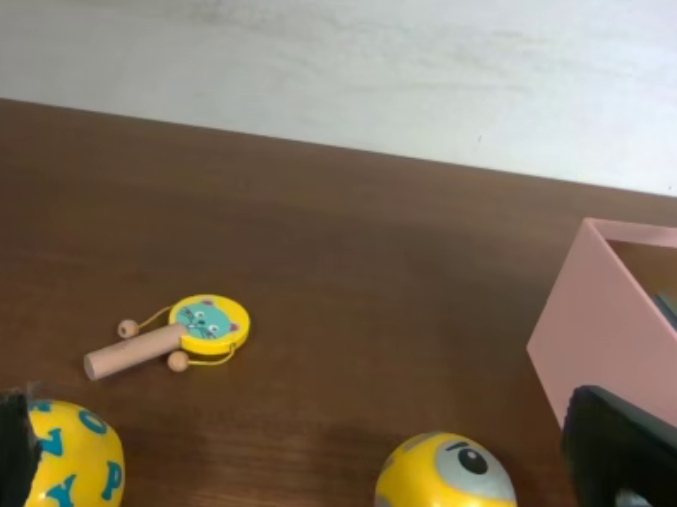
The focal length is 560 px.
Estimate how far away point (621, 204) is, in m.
0.59
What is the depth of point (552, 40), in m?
0.56
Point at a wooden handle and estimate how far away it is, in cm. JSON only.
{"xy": [131, 353], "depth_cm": 30.9}
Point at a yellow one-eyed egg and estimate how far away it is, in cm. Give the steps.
Location: (444, 487)
Endpoints: (377, 480), (509, 480)
Size in pixels = 509 - 377 = 132 px
Real size ≈ 5.3 cm
Distance = focal length * real size / size in pixels = 560 * 5.3 / 132 = 22.5 cm
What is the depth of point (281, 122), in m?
0.62
